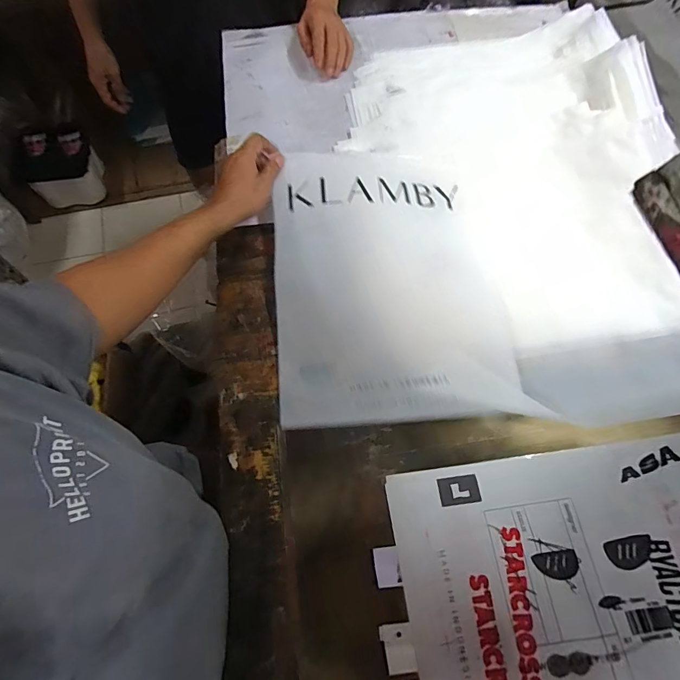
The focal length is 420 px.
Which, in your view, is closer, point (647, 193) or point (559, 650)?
point (647, 193)

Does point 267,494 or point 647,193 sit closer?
point 647,193

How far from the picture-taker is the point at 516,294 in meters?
0.587

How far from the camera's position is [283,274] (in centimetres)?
55.4

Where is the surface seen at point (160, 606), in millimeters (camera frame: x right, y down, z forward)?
(-138, 206, 322)

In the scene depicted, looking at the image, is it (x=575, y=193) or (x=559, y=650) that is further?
(x=575, y=193)

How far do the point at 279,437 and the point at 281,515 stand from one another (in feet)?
0.289

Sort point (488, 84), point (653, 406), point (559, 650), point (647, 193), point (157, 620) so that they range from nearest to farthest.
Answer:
point (647, 193), point (157, 620), point (559, 650), point (653, 406), point (488, 84)

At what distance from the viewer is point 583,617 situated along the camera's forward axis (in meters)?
0.439

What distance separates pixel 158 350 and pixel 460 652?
4.072 ft

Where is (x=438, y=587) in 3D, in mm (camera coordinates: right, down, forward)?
(106, 266, 449)

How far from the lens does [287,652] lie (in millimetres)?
426

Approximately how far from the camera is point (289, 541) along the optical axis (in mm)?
471

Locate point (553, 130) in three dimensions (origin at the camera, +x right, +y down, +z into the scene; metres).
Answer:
(0.339, -0.333, 0.662)

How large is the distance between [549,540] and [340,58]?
809 millimetres

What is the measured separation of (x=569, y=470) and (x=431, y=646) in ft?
0.820

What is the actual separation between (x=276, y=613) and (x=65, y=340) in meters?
0.346

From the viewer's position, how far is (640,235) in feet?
1.983

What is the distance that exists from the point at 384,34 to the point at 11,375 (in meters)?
0.860

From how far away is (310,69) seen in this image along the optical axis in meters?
0.774

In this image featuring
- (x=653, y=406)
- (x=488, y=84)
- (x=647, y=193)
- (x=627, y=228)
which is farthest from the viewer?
(x=488, y=84)

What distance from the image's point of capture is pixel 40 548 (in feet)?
0.778

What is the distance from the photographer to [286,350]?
53.3cm
